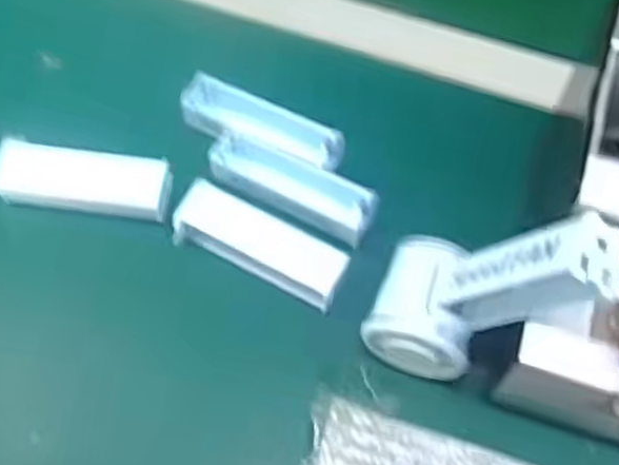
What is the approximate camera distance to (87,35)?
0.552 m

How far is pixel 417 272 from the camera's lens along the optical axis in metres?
0.429

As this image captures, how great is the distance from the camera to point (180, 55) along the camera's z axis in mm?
559

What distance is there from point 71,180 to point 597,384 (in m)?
0.313

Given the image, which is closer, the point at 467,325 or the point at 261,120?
the point at 467,325

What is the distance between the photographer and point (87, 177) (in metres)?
0.481

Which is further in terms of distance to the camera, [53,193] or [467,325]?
[53,193]

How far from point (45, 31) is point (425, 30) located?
0.264 m

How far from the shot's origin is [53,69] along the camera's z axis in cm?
55.5

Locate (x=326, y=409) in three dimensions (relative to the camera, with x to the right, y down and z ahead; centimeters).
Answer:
(0.9, 9.7, 44.4)

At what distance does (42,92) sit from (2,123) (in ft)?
0.115

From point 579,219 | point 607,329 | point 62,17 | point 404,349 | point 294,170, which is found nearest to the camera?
point 579,219

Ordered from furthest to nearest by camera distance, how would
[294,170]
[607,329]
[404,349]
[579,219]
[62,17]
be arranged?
[62,17] → [294,170] → [404,349] → [607,329] → [579,219]

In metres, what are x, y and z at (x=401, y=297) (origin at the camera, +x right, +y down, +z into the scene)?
(0.049, 0.035, 0.428)

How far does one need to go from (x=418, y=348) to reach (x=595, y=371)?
3.39 inches

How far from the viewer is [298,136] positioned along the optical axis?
0.488 metres

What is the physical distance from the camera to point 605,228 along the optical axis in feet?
1.121

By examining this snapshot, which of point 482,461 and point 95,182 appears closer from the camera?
point 482,461

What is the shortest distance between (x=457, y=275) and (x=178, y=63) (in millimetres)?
269

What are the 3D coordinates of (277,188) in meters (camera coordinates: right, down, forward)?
(-0.019, -0.027, 0.482)

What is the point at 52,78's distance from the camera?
556mm

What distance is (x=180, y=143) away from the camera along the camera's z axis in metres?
0.572

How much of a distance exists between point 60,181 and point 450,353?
0.817 feet
